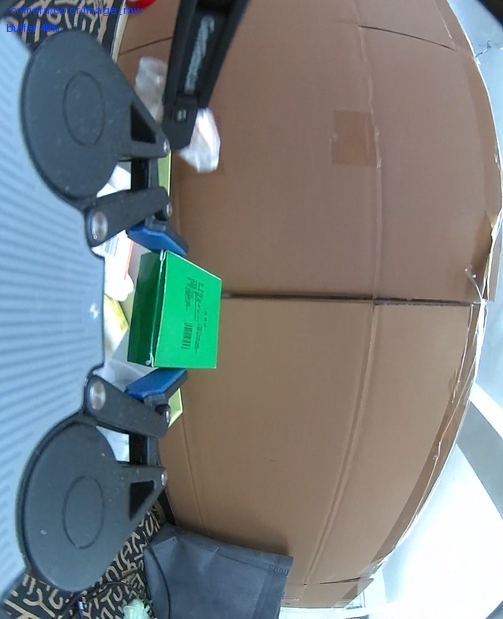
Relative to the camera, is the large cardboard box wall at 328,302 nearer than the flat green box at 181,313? Nope
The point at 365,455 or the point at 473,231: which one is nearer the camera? The point at 473,231
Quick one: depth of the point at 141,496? About 2.9 inches
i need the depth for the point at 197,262 About 12.0 inches
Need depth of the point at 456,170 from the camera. About 8.8 inches
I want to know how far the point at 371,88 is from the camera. About 8.5 inches
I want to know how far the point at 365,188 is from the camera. About 10.0 inches
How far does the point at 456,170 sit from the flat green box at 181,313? About 12.5 inches
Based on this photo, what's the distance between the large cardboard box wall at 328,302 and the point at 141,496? About 10.1 inches
